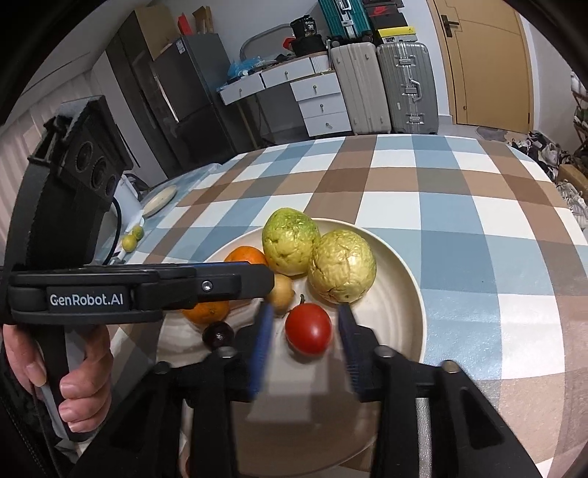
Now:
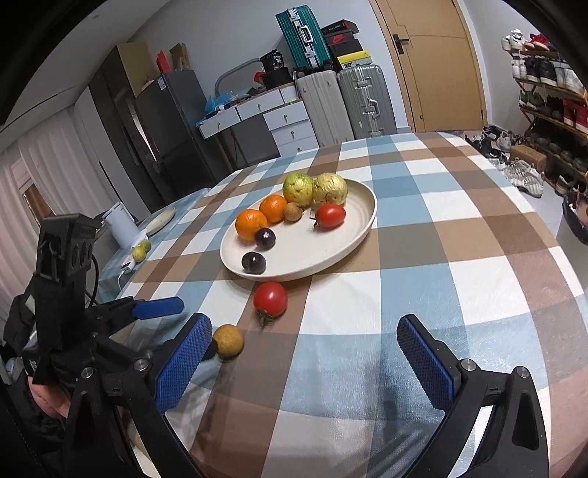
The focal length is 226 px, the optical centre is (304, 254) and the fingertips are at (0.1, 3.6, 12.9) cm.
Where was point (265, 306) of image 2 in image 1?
out of view
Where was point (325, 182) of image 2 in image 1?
[332, 264]
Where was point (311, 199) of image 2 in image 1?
[307, 268]
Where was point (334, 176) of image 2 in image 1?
[353, 252]
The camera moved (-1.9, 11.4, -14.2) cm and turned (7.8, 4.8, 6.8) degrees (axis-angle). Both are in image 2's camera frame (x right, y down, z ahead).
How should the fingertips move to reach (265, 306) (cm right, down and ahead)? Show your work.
Match in image 1: out of view, so can't triangulate
Estimated depth ≈ 18.7 cm
Right of the camera = (x - centre x) * depth / focal length = (265 - 304) * 18.7 / 226 = -3.2 cm
Down from the camera = (y - centre y) * depth / focal length = (306 - 254) * 18.7 / 226 = 4.3 cm
From the fingertips = (right, down, depth) - fingertips = (-3.2, 4.3, 18.7) - (0.1, 3.6, 12.9) = (-3.3, 0.7, 5.8) cm
Between the fingers? no
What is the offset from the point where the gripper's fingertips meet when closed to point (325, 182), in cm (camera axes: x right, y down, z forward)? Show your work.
Match in image 1: (332, 264)
Lens distortion: small
Without the rotation = (332, 264) rotated by (-7.8, -4.8, -6.8) degrees = (316, 293)
Shift in y = 293 - 182 = 111 px
Pixels from centre = 293 - 254 = 39 px
Depth = (focal length * move down - pixels from centre * move ahead) / shift = (226 * 11.4 - 39 * (-14.2)) / 111 = (2576.4 - (-553.8)) / 111 = 3130.2 / 111 = 28.2 cm
Right of the camera ≈ 2.8 cm
Down from the camera ≈ -9.4 cm
From the fingertips = (right, down, depth) - fingertips = (2.8, -9.4, 28.2) - (0.1, 3.6, 12.9) = (2.7, -13.0, 15.3) cm
Between the fingers? no
